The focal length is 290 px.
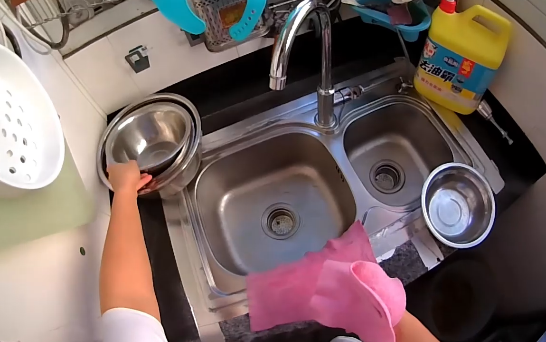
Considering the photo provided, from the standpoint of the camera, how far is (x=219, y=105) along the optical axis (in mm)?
774

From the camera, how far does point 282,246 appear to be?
79.9cm

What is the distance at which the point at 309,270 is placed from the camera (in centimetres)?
55.8

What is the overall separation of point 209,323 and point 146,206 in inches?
14.60

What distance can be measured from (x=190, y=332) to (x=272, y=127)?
529mm

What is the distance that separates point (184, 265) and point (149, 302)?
26.9cm

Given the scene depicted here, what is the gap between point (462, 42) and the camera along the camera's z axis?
0.515 metres

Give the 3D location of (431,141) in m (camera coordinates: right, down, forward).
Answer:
(0.442, -0.070, 0.728)

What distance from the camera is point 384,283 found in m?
0.403

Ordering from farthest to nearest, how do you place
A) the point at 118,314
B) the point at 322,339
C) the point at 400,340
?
the point at 322,339 > the point at 400,340 > the point at 118,314

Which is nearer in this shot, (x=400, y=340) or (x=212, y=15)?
(x=400, y=340)

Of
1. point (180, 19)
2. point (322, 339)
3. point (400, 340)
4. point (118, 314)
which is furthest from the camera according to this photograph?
point (322, 339)

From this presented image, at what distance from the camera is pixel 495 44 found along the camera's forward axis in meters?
0.489

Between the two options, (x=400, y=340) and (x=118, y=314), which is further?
(x=400, y=340)

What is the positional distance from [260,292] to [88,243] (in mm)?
341

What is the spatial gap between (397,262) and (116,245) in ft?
1.705

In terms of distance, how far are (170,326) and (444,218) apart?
64.1 centimetres

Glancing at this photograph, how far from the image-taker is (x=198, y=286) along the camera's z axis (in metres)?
0.571

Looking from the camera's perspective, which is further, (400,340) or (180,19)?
(180,19)

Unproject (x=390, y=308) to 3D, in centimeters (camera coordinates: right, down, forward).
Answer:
(17.4, 20.9, 37.8)

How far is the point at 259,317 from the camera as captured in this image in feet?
1.724

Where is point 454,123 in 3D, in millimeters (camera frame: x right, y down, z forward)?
(485, -111, 666)

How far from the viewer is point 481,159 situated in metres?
0.615
